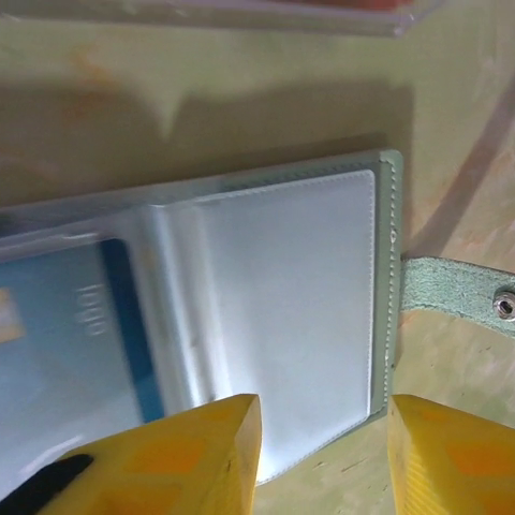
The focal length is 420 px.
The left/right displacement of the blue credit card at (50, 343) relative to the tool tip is 0.06 meters left.
